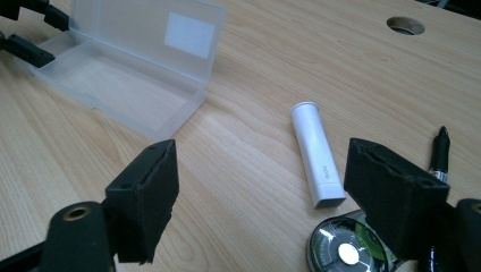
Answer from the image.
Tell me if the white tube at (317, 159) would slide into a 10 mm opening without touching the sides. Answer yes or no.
No

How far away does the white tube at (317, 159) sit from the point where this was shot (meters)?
0.19 m

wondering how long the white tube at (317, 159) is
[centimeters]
9 cm

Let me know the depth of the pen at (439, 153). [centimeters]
21 cm

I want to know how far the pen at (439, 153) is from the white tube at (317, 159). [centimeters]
11 cm

